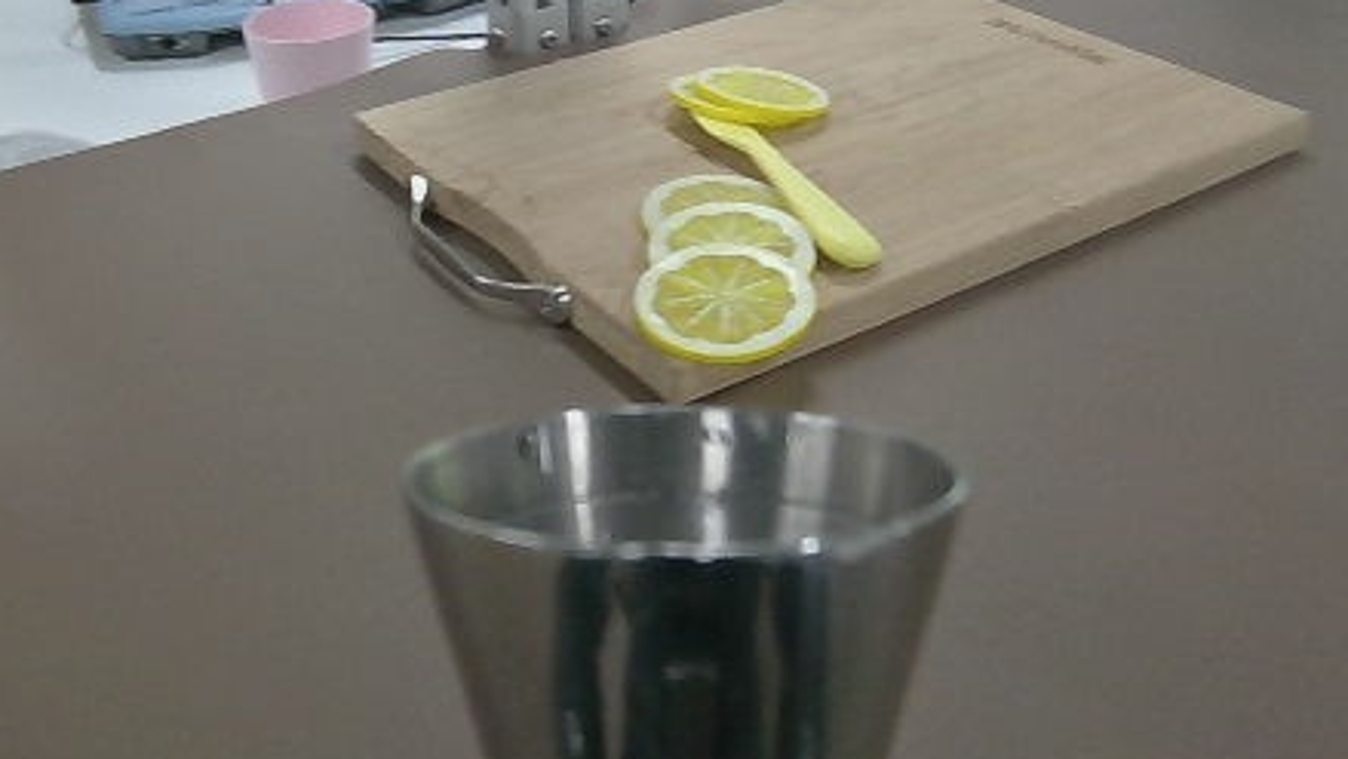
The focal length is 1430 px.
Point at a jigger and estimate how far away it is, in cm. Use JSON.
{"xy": [680, 597], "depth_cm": 9.9}
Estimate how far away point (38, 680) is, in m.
0.361
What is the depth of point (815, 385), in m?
0.461
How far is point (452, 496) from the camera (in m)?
0.124
